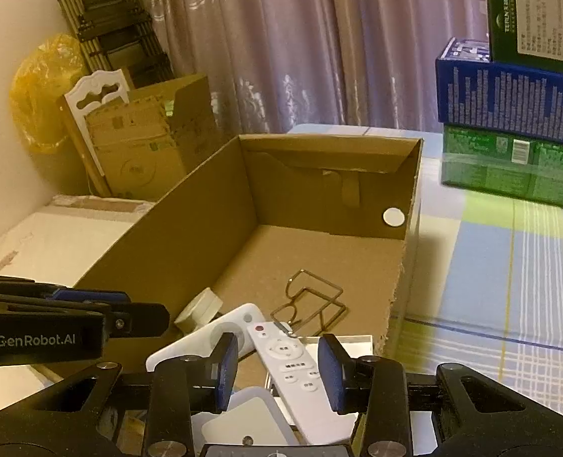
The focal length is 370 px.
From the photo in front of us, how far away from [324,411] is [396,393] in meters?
0.18

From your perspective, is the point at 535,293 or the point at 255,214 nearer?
the point at 535,293

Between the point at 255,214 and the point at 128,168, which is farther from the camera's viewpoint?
the point at 128,168

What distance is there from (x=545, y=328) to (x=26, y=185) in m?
1.76

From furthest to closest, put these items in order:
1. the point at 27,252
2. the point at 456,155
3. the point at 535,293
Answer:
the point at 27,252 > the point at 456,155 > the point at 535,293

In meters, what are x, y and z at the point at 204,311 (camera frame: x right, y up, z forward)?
(-0.071, -0.075, 0.331)

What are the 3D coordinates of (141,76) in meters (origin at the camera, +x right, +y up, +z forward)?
(-0.703, 0.781, 1.698)

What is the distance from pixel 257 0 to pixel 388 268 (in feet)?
4.83

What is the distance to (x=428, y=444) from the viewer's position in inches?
8.09

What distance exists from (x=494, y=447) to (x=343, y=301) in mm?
318

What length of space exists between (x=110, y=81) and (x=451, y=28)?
1.36 m

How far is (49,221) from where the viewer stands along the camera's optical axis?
130.4 centimetres

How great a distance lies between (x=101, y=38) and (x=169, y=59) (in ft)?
1.36

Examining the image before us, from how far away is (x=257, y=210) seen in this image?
0.49m

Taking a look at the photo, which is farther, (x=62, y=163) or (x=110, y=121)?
(x=62, y=163)

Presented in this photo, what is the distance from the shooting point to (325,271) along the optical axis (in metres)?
0.41

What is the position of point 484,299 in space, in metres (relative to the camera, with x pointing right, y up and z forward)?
(0.205, -0.069, 0.335)

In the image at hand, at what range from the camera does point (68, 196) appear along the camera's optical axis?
4.710 ft

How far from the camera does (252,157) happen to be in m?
0.44

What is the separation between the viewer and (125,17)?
1575mm

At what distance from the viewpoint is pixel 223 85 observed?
175.2 cm

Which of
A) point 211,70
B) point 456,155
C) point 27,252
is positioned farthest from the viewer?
point 211,70

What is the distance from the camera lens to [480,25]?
1091mm
